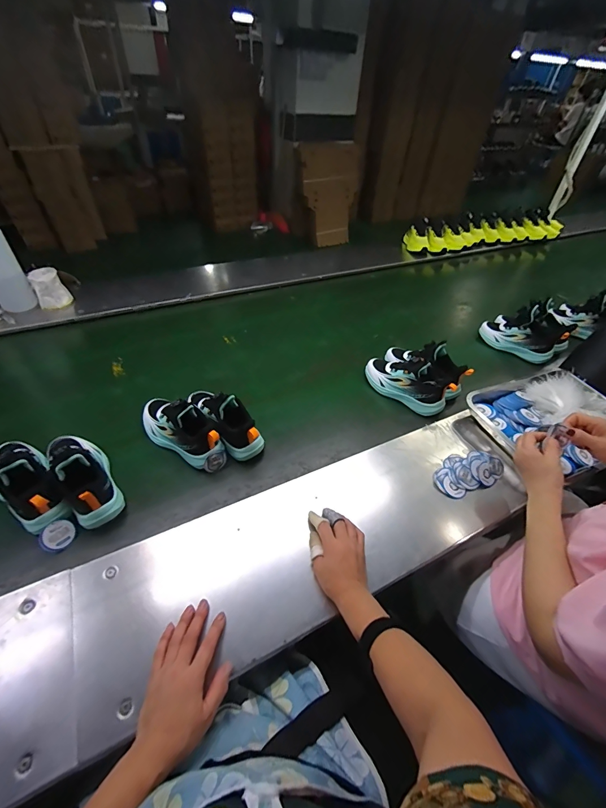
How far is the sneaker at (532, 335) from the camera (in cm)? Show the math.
Edge pixels: (478, 335), (574, 327)
Real size across the line of sight ~ 28.2 cm
Size in the image = sqrt((574 - 478)**2 + (335 - 327)**2) = 96 px
Focal length ~ 340 px
Depth = focal length * real size / size in the image = 340 * 28.2 / 96 = 99.9 cm
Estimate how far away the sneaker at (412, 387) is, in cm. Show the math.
Edge pixels: (366, 364), (446, 405)
Real size across the line of sight ~ 21.9 cm
Size in the image = sqrt((446 - 366)**2 + (405 - 364)**2) = 90 px
Depth = focal length * real size / size in the image = 340 * 21.9 / 90 = 82.7 cm
